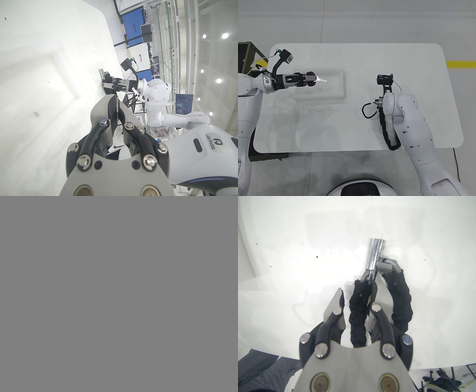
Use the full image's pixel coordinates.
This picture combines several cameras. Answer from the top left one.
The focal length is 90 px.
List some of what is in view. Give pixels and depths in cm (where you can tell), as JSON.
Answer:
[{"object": "lock", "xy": [102, 72], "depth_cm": 44.8}, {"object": "key", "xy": [117, 113]}]

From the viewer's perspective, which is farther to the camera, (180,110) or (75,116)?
(180,110)

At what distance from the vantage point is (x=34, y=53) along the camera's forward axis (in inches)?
7.22

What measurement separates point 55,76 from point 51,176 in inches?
9.19

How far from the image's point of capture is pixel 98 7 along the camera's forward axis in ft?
7.08

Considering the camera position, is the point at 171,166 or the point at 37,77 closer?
the point at 37,77

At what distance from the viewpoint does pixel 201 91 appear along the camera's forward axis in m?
4.81

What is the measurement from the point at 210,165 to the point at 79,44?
0.69 meters

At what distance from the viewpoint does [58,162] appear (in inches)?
7.67

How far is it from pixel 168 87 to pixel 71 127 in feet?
1.23

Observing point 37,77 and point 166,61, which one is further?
point 166,61

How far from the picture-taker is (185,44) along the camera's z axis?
17.226 feet

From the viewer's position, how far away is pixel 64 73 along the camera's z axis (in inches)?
9.92

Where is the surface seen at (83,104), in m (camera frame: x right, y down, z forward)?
(-0.123, 0.023, 0.304)

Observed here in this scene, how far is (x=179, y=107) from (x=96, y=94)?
5557 millimetres

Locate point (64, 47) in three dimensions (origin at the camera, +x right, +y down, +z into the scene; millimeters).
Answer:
(-164, -152, 262)

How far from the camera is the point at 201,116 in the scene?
0.52 metres

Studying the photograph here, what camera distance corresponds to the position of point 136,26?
11.812 ft
